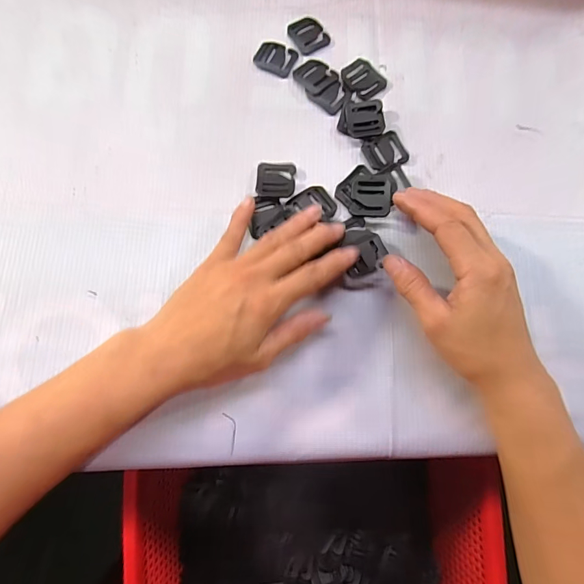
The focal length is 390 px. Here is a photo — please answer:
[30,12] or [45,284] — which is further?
[30,12]

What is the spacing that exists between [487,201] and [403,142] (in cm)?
8.4

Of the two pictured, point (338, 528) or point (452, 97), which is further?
point (338, 528)

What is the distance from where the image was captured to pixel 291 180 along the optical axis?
0.312 metres

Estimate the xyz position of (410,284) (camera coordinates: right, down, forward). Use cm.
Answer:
(7.9, -0.5, 26.0)

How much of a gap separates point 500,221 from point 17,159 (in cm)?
39.5

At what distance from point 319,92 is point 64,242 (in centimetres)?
24.2

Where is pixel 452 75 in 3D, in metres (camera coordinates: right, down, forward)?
(0.143, -0.193, 0.347)

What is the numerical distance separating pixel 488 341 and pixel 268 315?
0.132 meters

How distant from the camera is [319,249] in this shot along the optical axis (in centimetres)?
27.6

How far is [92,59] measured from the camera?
0.346 metres

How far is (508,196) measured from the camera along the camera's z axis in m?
0.318

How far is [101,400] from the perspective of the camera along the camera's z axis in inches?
8.57

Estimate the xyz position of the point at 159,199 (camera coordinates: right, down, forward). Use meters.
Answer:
(-0.106, -0.074, 0.312)

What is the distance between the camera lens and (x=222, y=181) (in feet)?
1.044

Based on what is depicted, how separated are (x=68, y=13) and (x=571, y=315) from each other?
503mm

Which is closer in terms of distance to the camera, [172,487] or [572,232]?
[572,232]

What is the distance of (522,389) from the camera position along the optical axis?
0.746ft

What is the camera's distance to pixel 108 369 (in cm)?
22.4

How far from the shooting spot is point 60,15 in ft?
1.178

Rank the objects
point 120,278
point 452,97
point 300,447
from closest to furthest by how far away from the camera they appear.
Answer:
point 300,447 → point 120,278 → point 452,97

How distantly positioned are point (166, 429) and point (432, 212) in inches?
9.14

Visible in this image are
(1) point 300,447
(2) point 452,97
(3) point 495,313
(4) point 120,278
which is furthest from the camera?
(2) point 452,97
